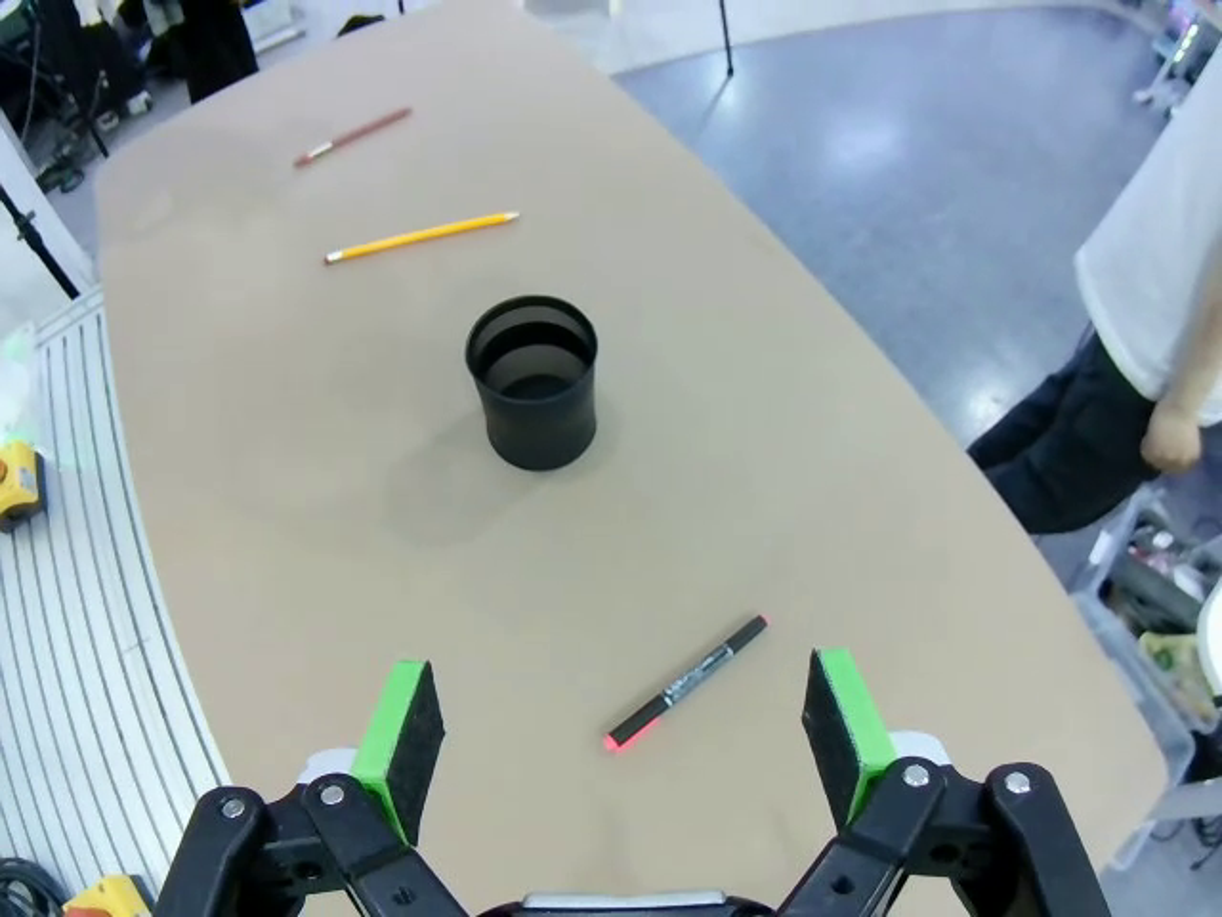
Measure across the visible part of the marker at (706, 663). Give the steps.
True size: about 13.3 cm
Edge pixels: (609, 747), (763, 615)
Size in pixels = sqrt((763 - 609)^2 + (747 - 615)^2) = 203 px
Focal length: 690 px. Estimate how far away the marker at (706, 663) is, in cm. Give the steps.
Depth = focal length * true size / size in pixels = 690 * 13.3 / 203 = 45.2 cm
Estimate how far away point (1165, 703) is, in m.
1.156
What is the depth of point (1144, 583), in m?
1.204
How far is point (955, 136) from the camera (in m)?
2.181
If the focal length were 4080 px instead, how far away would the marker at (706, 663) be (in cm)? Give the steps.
Depth = focal length * true size / size in pixels = 4080 * 13.3 / 203 = 267.3 cm
